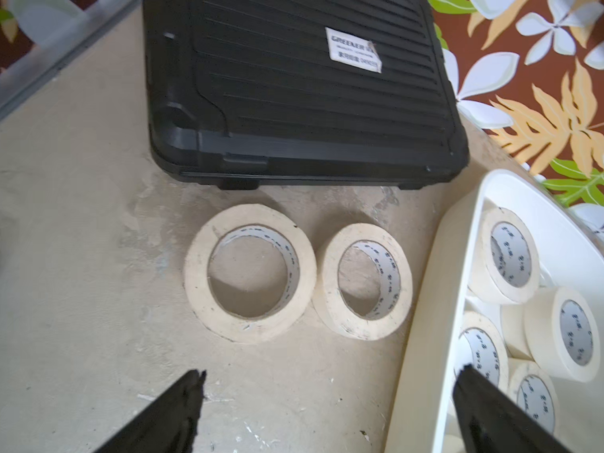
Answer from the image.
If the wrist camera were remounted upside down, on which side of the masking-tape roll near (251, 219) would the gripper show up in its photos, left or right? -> left
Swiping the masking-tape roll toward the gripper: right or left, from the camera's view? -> right
